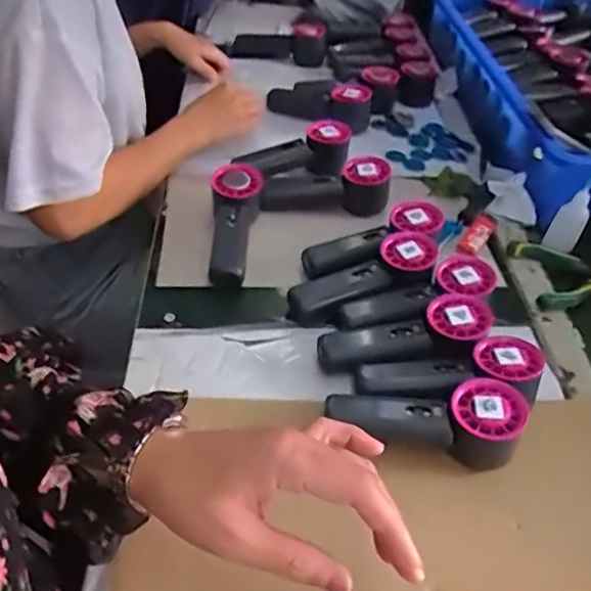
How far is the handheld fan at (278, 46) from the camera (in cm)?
107.0
